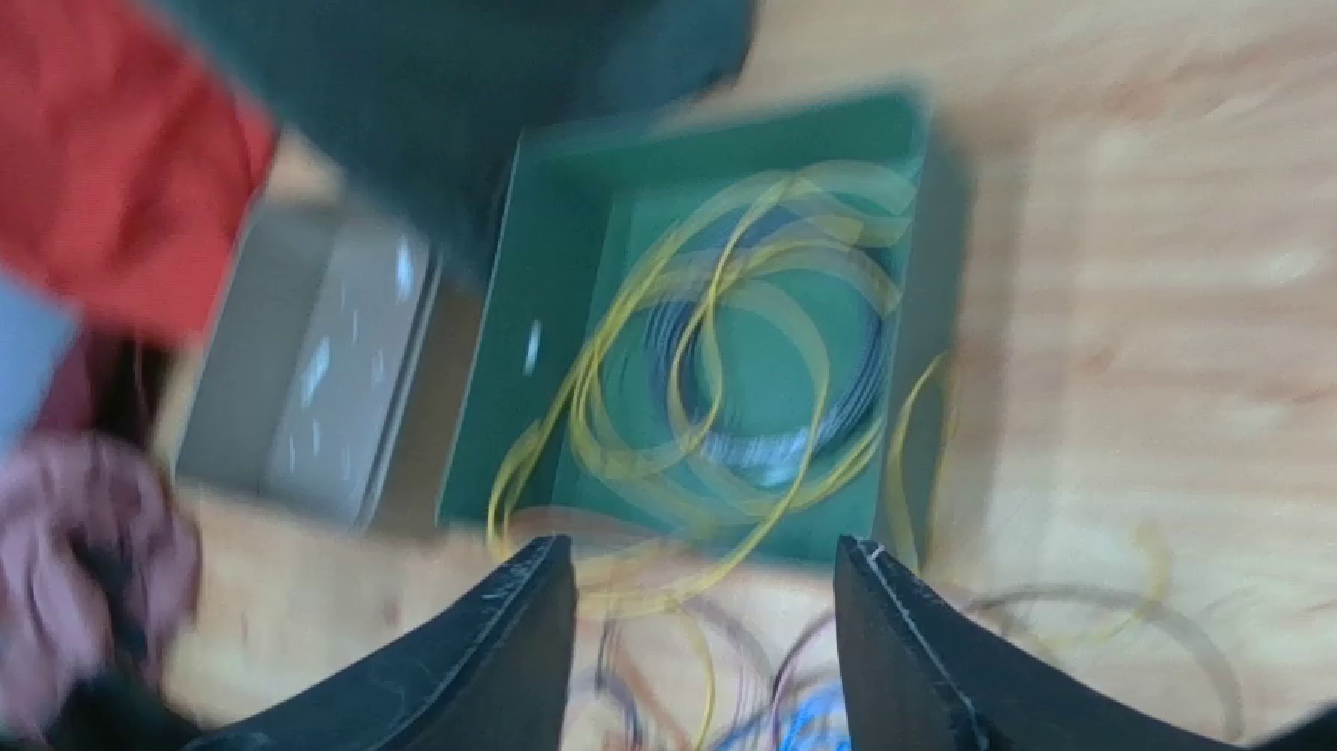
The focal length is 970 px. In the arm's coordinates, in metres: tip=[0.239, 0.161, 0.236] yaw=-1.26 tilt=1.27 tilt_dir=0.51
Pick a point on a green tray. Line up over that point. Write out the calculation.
Green tray: at (615, 180)
Spot straight below the gripper: (1051, 679)
Error right in the picture ≈ -0.171 m
Error up in the picture ≈ 0.243 m
Picture right, in the arm's axes = (cos(yaw), sin(yaw)) = (cos(-1.26), sin(-1.26)) = (0.306, -0.952)
Picture up, in the arm's axes = (-sin(yaw), cos(yaw)) = (0.952, 0.306)
Move = error right × picture right + error up × picture up = -0.171 × (0.306, -0.952) + 0.243 × (0.952, 0.306) = (0.179, 0.237) m
Target = tip + move = (0.239, 0.161) + (0.179, 0.237) = (0.418, 0.398) m
Distance to move = √(0.179² + 0.237²) = 0.297 m
Already lined up (within 0.02 m)? 0.297 ≥ 0.02, so no
